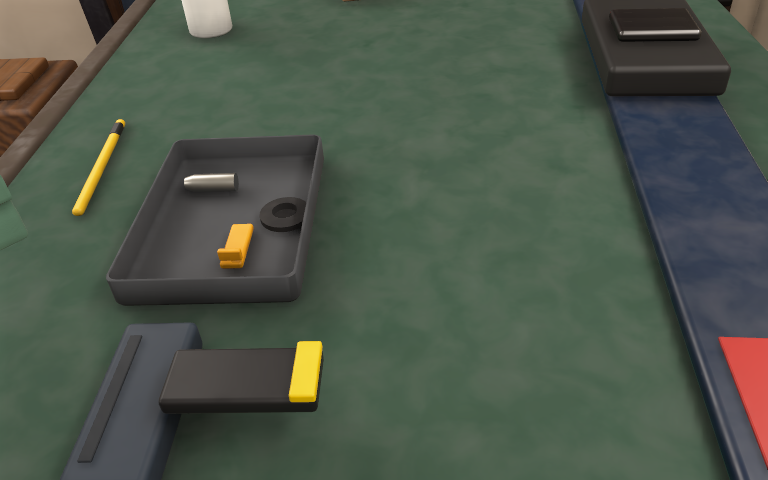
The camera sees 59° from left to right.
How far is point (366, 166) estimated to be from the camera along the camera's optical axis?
0.771 metres

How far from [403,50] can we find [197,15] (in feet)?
1.088

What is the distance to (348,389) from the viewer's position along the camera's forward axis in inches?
20.74

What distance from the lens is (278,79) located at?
95.7cm

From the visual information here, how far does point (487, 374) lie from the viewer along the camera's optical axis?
531 millimetres

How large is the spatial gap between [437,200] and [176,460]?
365 millimetres

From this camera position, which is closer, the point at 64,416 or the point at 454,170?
the point at 64,416

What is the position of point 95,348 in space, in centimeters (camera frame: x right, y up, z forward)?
(-24.5, -9.2, 57.6)

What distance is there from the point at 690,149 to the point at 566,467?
41.8cm

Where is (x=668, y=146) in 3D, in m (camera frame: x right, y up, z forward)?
(0.308, 0.101, 0.735)

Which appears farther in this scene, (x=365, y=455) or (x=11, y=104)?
(x=11, y=104)

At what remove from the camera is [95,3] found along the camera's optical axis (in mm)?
2393

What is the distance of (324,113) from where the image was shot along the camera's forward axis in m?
0.873

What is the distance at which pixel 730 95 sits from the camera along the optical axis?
0.850 meters

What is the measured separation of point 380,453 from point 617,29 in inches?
25.00

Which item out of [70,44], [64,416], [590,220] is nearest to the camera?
[64,416]

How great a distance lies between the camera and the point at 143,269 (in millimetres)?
648

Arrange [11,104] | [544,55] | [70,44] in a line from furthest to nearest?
1. [70,44]
2. [11,104]
3. [544,55]

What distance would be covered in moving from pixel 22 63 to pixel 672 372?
248.3 cm

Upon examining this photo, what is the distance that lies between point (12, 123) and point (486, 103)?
190.9 centimetres

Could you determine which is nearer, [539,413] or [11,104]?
[539,413]

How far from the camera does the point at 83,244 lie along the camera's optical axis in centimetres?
68.8

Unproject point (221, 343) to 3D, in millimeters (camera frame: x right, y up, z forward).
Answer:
(-137, -87, 572)
